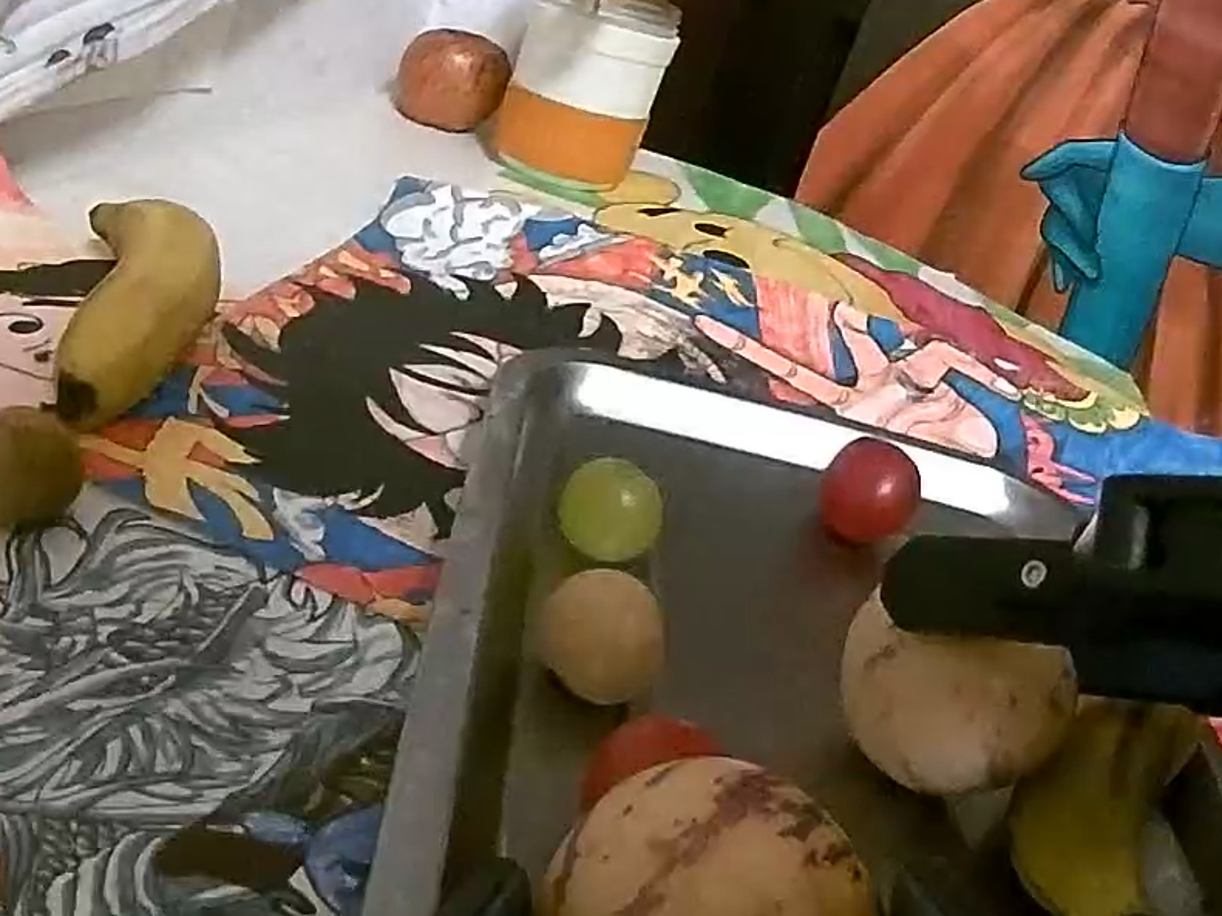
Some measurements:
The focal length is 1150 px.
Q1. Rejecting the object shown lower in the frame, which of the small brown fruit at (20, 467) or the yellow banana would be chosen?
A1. The small brown fruit

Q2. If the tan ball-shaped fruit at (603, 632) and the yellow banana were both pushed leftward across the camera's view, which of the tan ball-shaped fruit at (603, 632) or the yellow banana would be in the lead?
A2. The tan ball-shaped fruit

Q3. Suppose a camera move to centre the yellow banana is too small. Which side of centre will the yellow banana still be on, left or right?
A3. Right

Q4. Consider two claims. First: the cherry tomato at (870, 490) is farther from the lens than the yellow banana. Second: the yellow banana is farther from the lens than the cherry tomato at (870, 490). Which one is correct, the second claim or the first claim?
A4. The first claim

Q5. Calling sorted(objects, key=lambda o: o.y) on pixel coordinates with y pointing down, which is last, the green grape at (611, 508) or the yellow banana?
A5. The yellow banana

